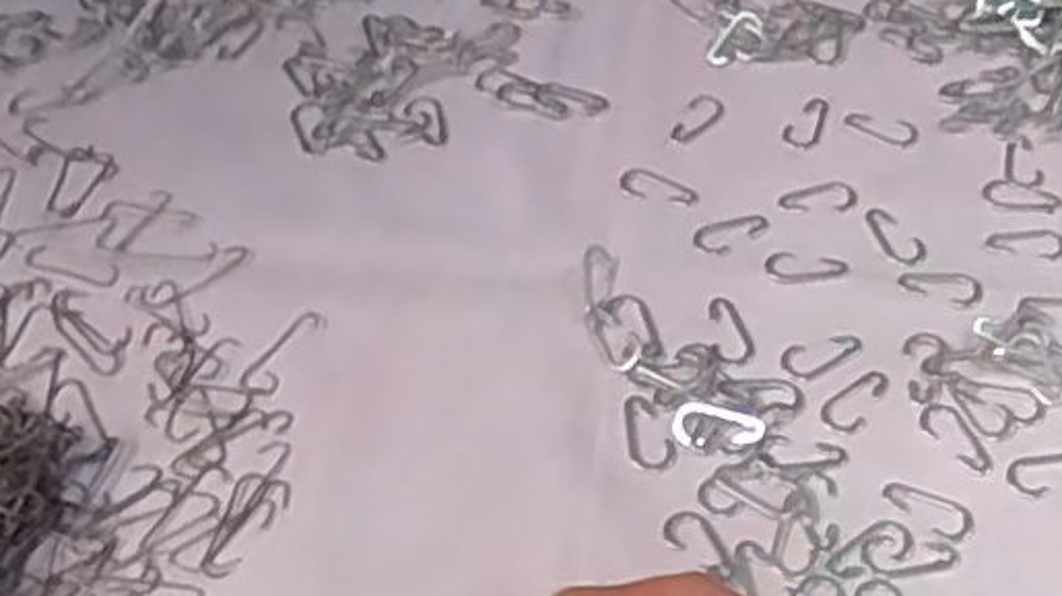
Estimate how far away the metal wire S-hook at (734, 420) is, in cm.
47.2
